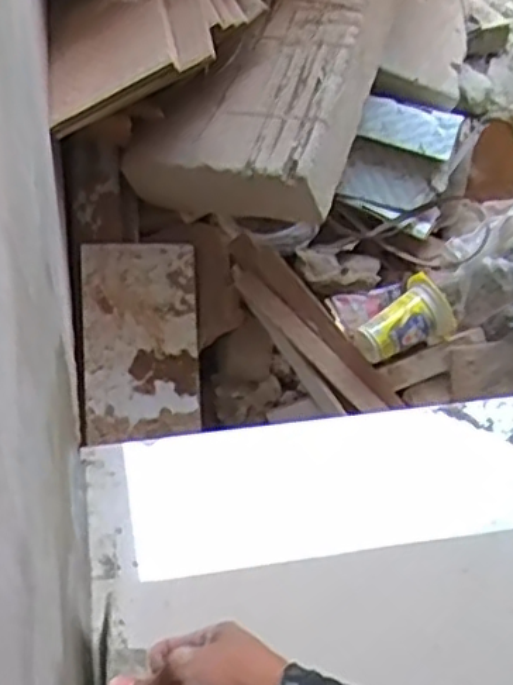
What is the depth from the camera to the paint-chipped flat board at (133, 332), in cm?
81.8
